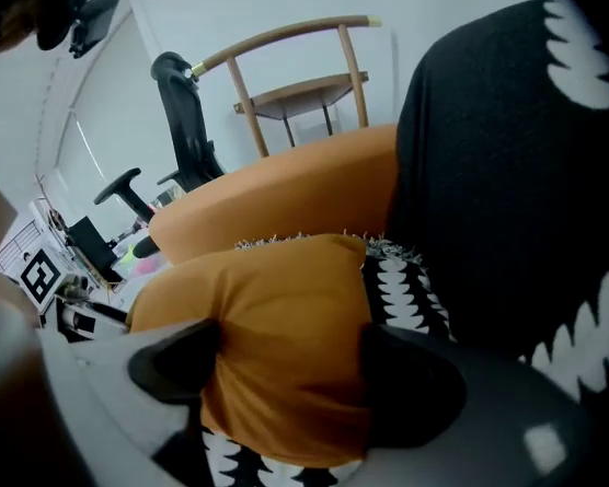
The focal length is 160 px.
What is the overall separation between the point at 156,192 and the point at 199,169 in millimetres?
1329

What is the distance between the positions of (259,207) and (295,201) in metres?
0.057

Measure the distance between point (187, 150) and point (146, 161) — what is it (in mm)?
1277

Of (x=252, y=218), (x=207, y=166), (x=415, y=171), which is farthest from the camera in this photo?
(x=207, y=166)

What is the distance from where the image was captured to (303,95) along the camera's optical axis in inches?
12.39

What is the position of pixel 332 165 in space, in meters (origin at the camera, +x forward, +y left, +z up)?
(0.204, -0.038, 0.101)

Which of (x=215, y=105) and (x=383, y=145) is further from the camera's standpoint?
(x=215, y=105)

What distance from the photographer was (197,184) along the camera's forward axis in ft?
1.833

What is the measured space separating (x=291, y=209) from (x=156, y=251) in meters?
0.743

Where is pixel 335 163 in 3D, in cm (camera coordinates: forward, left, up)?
(20.3, -4.2, 10.4)

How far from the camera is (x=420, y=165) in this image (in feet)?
0.528

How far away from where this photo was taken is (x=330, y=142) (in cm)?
21.2

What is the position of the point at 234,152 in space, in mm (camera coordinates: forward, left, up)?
(956, 451, 606)

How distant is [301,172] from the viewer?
0.702 feet

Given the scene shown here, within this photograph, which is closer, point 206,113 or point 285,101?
point 285,101

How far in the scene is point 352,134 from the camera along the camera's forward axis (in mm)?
208

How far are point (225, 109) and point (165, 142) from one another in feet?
2.318

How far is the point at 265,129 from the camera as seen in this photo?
850mm

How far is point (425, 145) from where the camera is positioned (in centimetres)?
14.8

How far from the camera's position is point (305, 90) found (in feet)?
0.872

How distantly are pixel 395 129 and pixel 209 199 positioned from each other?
303 millimetres

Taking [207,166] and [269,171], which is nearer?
[269,171]

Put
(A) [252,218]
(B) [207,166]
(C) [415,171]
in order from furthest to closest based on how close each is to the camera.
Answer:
1. (B) [207,166]
2. (A) [252,218]
3. (C) [415,171]
